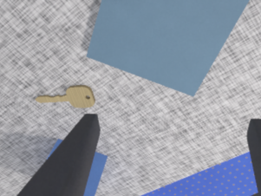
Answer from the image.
Out of the point at (47,140) and the tile located at (163,17), the one further from the camera is the point at (47,140).
Out of the point at (94,184) and the point at (148,29), the one further from the camera is the point at (94,184).
The depth of the key located at (72,96) is 23.5 cm.
